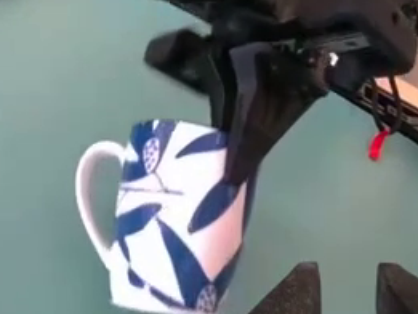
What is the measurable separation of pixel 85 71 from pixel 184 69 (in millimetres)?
169

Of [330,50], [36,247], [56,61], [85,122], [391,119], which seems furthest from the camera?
[391,119]

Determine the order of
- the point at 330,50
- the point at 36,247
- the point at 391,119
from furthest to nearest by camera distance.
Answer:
the point at 391,119 → the point at 36,247 → the point at 330,50

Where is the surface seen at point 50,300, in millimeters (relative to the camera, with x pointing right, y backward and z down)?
(-94, -328, 87)

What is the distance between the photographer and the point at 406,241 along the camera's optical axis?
0.50 metres

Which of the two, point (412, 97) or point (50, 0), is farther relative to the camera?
point (412, 97)

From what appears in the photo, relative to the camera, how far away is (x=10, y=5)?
530 mm

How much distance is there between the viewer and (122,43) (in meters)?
0.56

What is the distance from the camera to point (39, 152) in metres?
0.41

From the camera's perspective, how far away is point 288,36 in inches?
10.95

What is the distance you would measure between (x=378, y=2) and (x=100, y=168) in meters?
0.25

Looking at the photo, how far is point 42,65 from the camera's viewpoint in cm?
48.6

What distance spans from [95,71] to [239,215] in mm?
264

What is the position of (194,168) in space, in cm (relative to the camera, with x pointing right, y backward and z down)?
(-0.7, -28.7, 0.7)

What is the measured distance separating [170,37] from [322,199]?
22.4 centimetres

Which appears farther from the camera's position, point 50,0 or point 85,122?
point 50,0

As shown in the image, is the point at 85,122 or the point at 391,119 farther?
the point at 391,119

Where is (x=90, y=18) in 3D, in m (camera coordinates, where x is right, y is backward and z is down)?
(-0.116, -0.566, -0.139)

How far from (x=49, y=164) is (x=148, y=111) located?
11.6cm

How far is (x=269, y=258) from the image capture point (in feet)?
1.36

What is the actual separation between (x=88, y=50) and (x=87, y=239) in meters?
0.22

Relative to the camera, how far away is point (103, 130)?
45.3 centimetres

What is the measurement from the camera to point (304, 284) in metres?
0.09
